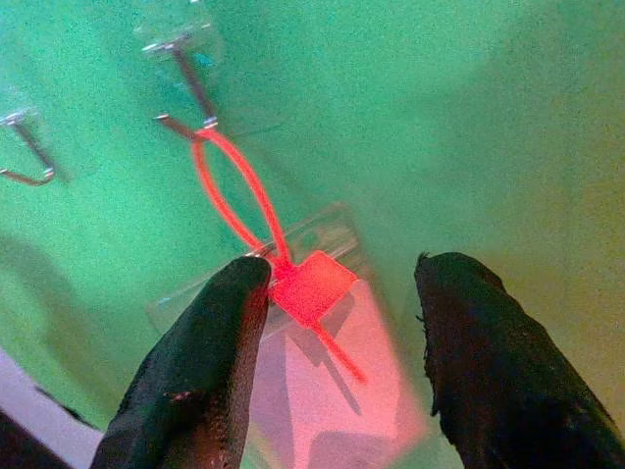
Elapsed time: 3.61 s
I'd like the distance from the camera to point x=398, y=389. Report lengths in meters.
Around 0.126 metres
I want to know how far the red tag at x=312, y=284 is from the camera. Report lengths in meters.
Around 0.111 metres
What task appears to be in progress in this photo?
Hanging or removing a tag on a hook
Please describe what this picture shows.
Two dark gripper fingers are positioned around a red looped tie with a square tag and a clear plastic holder, which hang from a metal hook on a green surface, with another hook to the left.
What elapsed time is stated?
The stated elapsed time is 3.61 s.
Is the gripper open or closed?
The gripper is open, with a clear gap between its two dark fingers.
